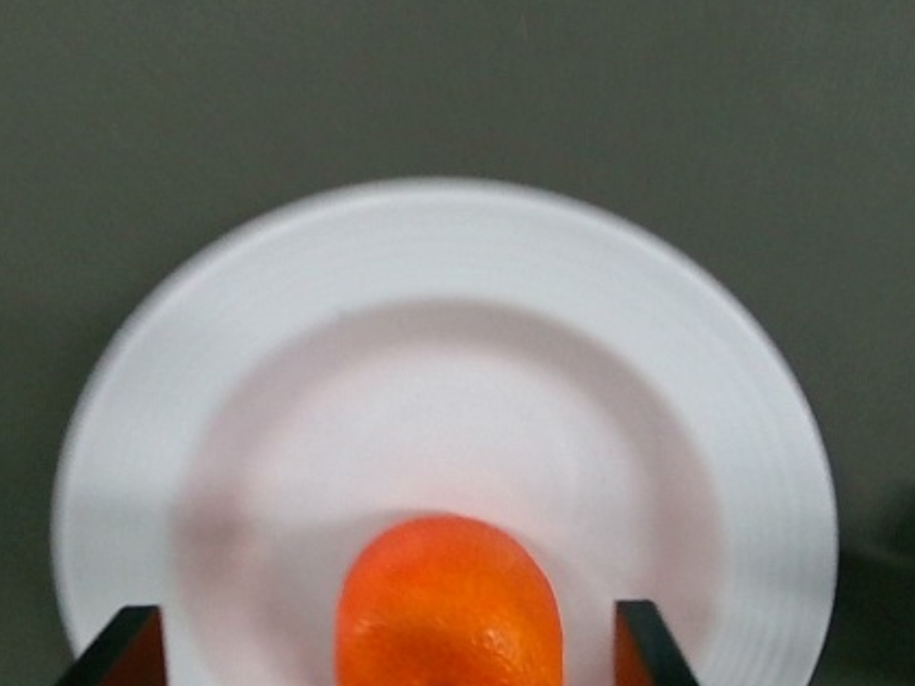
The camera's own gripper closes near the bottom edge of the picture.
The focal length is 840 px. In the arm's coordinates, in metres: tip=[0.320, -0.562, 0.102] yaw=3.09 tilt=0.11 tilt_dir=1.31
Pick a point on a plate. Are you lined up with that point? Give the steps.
Plate: at (383, 353)
Going straight down, the gripper lands at: (418, 493)
Error right in the picture ~ -0.008 m
Error up in the picture ~ 0.044 m
Picture right, in the arm's axes = (cos(yaw), sin(yaw)) = (cos(3.09), sin(3.09)) = (-0.999, 0.052)
Picture up, in the arm's axes = (-sin(yaw), cos(yaw)) = (-0.052, -0.999)
Move = error right * picture right + error up * picture up = -0.008 * (-0.999, 0.052) + 0.044 * (-0.052, -0.999) = (0.006, -0.044) m
Goal = tip + move = (0.320, -0.562) + (0.006, -0.044) = (0.326, -0.606) m
Length of the move = sqrt(0.006**2 + (-0.044)**2) = 0.044 m
Lined up (within 0.02 m)? 0.044 >= 0.02, so no
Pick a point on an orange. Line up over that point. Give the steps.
Orange: at (446, 630)
Going straight down, the gripper lands at: (418, 493)
Error right in the picture ~ 0.009 m
Error up in the picture ~ -0.018 m
Picture right, in the arm's axes = (cos(yaw), sin(yaw)) = (cos(3.09), sin(3.09)) = (-0.999, 0.052)
Picture up, in the arm's axes = (-sin(yaw), cos(yaw)) = (-0.052, -0.999)
Move = error right * picture right + error up * picture up = 0.009 * (-0.999, 0.052) + (-0.018) * (-0.052, -0.999) = (-0.008, 0.018) m
Goal = tip + move = (0.320, -0.562) + (-0.008, 0.018) = (0.312, -0.544) m
Length of the move = sqrt((-0.008)**2 + 0.018**2) = 0.01970 m
Lined up to begin with (within 0.02 m)? 0.01970 < 0.02, so yes
